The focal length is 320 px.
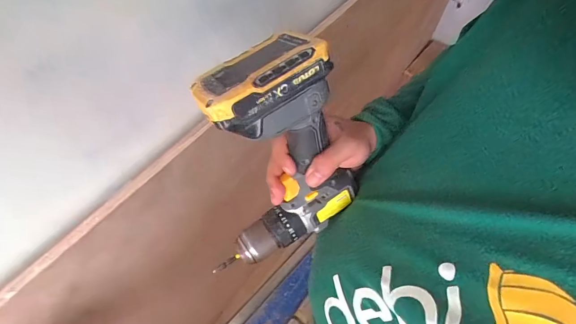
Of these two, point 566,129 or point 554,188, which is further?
point 566,129

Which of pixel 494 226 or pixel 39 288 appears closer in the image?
pixel 494 226

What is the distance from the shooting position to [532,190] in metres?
0.197

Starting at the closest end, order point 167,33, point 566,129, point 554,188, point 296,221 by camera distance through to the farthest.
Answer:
point 554,188 < point 566,129 < point 296,221 < point 167,33

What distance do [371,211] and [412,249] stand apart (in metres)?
0.068

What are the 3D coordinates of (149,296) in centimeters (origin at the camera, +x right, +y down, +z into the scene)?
(-28.9, 28.0, 67.0)

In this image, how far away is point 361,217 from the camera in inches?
13.13

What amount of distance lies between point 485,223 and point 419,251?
0.059m

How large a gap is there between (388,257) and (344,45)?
2.455 feet

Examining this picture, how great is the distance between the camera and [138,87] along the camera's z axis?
25.21 inches

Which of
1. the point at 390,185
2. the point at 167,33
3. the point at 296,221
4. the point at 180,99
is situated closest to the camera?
the point at 390,185

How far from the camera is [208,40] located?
0.592 m

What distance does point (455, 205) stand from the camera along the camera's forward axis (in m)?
0.234

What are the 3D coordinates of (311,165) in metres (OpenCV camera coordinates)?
(0.024, 0.003, 0.334)

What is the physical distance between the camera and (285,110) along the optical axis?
0.273 meters

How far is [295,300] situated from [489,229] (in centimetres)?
129.3

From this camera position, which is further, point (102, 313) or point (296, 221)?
point (102, 313)

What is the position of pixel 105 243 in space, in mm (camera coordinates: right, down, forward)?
(-258, 116, 456)

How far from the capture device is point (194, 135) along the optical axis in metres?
0.504

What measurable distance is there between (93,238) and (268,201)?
1.520 ft

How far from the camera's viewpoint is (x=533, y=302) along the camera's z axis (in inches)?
6.79

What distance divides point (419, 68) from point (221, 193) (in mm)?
1614

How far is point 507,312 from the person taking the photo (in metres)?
0.183
